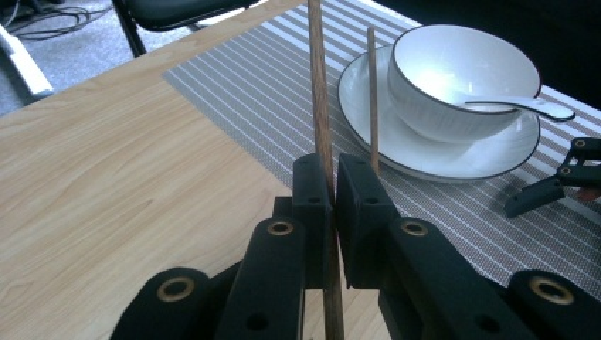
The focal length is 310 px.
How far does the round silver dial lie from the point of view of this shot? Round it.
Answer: Not in frame
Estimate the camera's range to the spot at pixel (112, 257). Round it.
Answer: 22 cm
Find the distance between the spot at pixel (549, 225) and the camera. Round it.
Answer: 24 cm
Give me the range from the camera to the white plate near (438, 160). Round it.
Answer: 27 cm
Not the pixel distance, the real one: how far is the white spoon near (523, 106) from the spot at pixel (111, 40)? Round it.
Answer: 167 cm
